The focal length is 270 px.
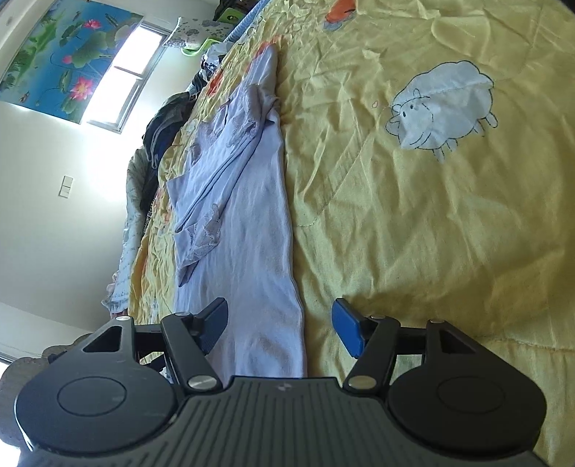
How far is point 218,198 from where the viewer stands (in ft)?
1.157

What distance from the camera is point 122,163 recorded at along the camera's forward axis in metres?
1.960

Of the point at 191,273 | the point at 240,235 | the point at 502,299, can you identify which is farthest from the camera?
the point at 191,273

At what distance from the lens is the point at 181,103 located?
876 millimetres

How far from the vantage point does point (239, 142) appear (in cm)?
31.3

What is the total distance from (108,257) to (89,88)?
59.74 inches

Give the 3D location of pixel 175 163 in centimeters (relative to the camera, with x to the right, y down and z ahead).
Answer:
(-33.4, -21.2, 75.0)

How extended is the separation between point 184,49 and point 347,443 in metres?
2.563

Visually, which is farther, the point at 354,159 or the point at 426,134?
the point at 354,159

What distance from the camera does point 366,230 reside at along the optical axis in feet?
0.511

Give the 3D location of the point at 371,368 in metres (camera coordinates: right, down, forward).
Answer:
(0.022, 0.034, 0.062)

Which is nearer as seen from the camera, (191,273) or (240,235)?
(240,235)

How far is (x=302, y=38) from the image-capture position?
307mm

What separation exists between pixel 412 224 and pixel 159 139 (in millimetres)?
966

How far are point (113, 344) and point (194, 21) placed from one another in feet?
8.672

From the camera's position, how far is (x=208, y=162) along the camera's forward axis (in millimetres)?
429

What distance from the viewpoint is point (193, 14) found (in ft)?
6.497
